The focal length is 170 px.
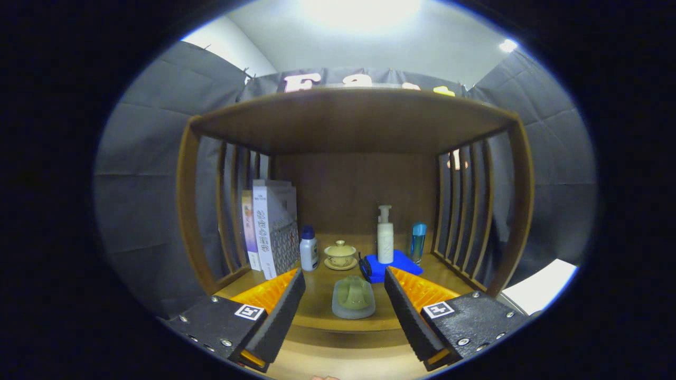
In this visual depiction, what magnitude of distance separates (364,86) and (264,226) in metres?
0.319

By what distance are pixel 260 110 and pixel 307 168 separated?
316mm

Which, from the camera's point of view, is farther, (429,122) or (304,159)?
(304,159)

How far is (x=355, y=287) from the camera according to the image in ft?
0.833

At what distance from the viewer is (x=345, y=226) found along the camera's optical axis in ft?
1.678

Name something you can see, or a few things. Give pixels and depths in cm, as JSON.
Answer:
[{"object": "small white bottle", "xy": [308, 249], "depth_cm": 38.6}, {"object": "yellow lidded cup", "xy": [339, 254], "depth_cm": 39.4}, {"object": "white pump bottle", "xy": [385, 237], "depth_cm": 42.3}, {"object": "pale green lidded dish", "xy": [354, 297], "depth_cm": 23.5}, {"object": "blue bottle", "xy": [417, 241], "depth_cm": 40.4}, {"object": "wooden cabinet", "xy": [354, 123], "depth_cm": 27.6}]

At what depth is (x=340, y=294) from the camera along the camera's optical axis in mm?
258

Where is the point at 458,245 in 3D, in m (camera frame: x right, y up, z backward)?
(0.282, -0.137, -0.341)

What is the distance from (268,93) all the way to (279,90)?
96mm

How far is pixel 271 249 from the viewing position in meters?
0.318

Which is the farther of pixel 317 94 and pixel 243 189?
pixel 243 189

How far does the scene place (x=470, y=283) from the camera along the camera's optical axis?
0.252m

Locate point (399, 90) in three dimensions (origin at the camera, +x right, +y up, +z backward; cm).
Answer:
(6.8, 14.7, -16.2)

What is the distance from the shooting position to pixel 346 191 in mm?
506

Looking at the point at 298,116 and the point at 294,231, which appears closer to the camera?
the point at 298,116

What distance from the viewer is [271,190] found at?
328 millimetres

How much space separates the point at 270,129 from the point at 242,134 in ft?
0.223

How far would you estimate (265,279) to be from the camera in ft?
1.089
